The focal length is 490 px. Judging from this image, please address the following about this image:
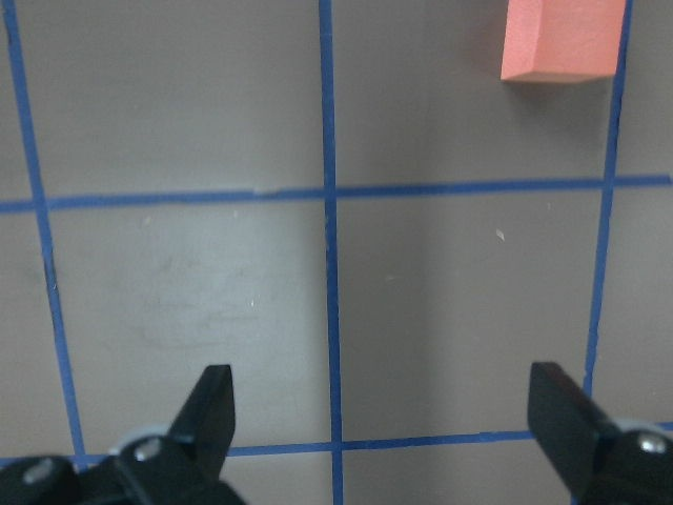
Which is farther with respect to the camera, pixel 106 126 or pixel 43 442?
pixel 43 442

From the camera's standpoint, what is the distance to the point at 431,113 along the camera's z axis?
38.3 centimetres

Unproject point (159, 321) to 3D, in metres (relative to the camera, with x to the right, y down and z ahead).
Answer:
(-0.157, 0.059, 0.414)

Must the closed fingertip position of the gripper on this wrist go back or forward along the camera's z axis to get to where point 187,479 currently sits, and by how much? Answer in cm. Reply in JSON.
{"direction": "back", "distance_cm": 7.4}

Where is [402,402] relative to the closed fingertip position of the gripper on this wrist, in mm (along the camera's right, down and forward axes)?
(40, 98, 285)

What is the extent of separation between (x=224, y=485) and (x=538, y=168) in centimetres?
37.7

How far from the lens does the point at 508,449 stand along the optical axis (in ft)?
1.514

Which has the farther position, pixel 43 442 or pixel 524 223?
pixel 43 442

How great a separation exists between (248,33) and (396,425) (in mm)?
352

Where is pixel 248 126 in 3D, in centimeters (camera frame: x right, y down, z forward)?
(-7.4, -9.6, 37.8)

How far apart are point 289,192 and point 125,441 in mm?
268

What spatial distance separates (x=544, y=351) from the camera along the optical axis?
43.8 centimetres

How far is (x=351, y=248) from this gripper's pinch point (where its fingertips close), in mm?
251

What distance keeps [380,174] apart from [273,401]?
220 millimetres

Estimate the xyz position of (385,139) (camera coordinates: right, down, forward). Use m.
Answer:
(0.031, -0.088, 0.386)

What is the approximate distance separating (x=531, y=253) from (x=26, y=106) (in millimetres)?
413

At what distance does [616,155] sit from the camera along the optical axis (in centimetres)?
39.8

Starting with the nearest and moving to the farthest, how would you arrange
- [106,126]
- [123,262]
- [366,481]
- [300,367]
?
1. [106,126]
2. [123,262]
3. [300,367]
4. [366,481]

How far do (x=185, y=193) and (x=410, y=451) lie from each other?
12.05 inches

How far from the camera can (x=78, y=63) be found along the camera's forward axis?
1.186ft

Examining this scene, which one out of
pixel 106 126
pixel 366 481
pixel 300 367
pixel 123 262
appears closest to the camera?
pixel 106 126

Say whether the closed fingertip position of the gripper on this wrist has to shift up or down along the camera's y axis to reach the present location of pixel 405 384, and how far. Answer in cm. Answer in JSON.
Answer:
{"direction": "down", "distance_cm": 8.1}

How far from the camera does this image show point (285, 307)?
416 mm

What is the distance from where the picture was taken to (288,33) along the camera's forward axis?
0.363 meters

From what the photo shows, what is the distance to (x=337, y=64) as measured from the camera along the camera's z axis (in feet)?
1.216

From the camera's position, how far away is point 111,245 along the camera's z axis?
0.396 metres

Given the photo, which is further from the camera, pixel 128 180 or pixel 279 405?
pixel 279 405
